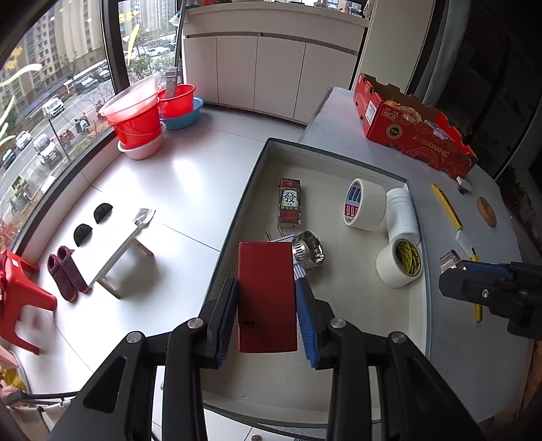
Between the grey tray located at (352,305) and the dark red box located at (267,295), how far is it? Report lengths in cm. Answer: Estimated: 10.9 cm.
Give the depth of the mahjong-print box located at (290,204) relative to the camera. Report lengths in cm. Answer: Maybe 22.0 cm.
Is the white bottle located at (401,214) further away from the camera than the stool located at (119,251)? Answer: no
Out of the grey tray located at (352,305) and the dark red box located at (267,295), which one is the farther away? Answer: The grey tray is the farther one.
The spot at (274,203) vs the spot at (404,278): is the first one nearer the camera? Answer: no
